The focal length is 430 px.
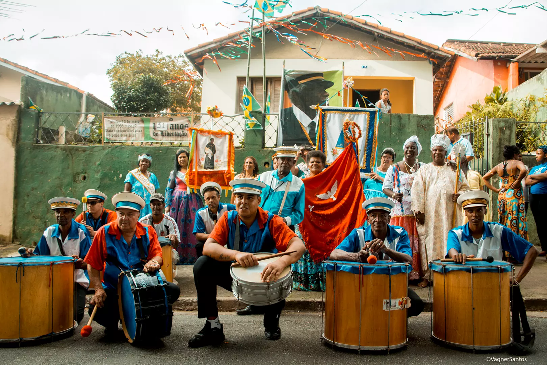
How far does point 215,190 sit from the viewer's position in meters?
6.23

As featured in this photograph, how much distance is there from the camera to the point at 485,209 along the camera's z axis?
4.52 meters

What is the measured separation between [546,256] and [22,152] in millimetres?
11318

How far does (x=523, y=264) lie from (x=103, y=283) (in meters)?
4.13

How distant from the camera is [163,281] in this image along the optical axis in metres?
4.05

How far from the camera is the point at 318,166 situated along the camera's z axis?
21.4ft

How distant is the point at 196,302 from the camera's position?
580 cm

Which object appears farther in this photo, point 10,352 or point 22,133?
point 22,133

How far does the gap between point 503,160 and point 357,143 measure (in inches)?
136

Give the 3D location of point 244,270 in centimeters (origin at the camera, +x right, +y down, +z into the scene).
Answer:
(-26, 78, 383)

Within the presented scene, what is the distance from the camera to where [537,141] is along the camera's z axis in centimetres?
1065

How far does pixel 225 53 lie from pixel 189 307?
36.4 feet

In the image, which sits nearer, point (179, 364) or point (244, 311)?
point (179, 364)

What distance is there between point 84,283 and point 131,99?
11.2 m

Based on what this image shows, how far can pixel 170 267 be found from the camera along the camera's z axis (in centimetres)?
579

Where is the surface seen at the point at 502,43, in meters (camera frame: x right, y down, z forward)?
(10.45, -6.34, 19.75)

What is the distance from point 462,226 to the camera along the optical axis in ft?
14.6

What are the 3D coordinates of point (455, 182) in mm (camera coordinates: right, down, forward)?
(2628, 2, 6246)

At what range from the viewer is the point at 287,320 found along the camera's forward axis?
5055 mm

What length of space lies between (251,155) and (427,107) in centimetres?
753

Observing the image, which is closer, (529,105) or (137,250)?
(137,250)

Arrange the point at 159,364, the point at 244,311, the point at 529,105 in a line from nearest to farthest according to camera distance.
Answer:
the point at 159,364
the point at 244,311
the point at 529,105

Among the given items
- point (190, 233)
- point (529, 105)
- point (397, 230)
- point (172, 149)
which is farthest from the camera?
point (529, 105)
